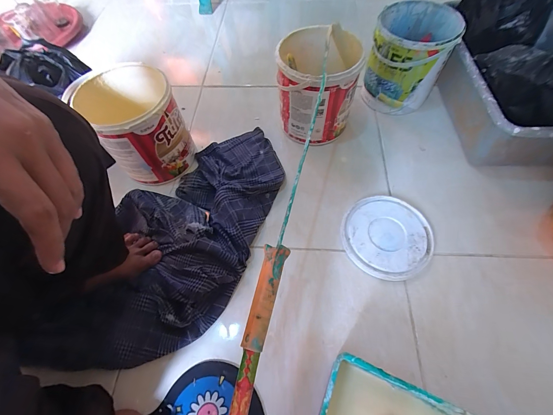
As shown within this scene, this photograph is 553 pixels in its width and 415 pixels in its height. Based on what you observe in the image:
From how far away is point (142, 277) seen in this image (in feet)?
1.644

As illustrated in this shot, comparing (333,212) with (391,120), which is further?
(391,120)

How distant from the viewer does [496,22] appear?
1.864 feet

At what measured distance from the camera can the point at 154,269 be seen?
0.504m

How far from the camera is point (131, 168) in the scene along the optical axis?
55.7 cm

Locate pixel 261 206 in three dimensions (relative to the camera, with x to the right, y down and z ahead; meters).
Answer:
(-0.032, -0.001, 0.562)

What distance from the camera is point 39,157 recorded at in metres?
0.154

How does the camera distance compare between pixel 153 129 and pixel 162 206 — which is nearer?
pixel 153 129

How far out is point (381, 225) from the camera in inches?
21.14

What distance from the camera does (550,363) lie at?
0.426 m

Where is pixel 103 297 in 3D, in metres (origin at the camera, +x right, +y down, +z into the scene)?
(-0.309, 0.161, 0.464)

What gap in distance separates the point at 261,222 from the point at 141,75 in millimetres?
410

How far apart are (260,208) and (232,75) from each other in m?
0.640

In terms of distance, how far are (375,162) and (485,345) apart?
409 millimetres

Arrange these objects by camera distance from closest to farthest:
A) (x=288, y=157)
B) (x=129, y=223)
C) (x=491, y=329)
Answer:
(x=491, y=329) < (x=129, y=223) < (x=288, y=157)

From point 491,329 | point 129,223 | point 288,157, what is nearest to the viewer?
point 491,329

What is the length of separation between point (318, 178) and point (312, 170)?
2.6 cm

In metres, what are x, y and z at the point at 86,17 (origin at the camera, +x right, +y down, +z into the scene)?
(-0.751, -0.748, 1.023)

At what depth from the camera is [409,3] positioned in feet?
2.118

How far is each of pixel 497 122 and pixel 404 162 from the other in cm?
18.9

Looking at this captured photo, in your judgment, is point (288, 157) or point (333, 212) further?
point (288, 157)

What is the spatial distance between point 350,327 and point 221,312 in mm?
232

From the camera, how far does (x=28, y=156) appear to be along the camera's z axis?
149 mm
